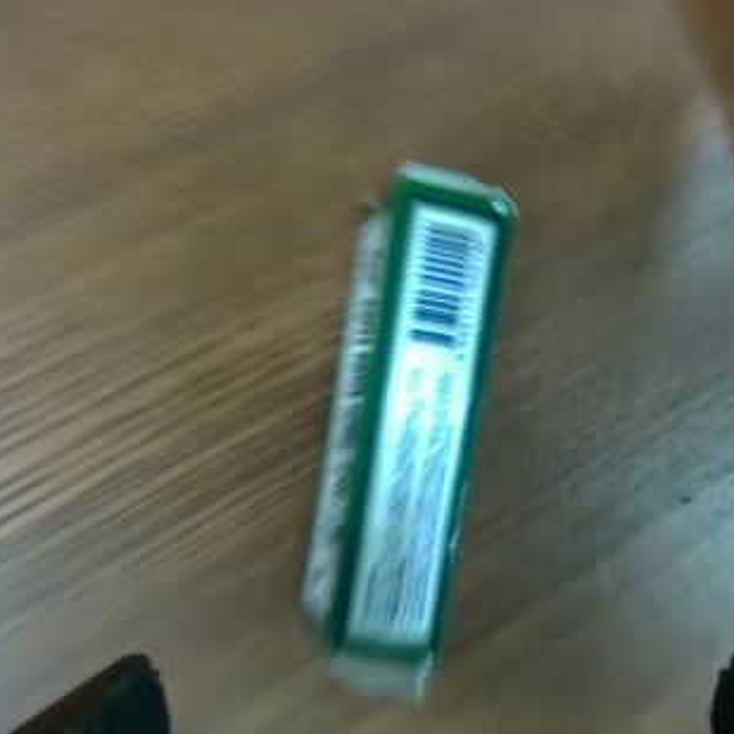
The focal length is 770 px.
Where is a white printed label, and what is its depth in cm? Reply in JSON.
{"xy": [452, 238], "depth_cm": 15.0}
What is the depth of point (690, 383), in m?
0.212
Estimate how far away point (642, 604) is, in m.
0.210
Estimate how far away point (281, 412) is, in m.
0.174
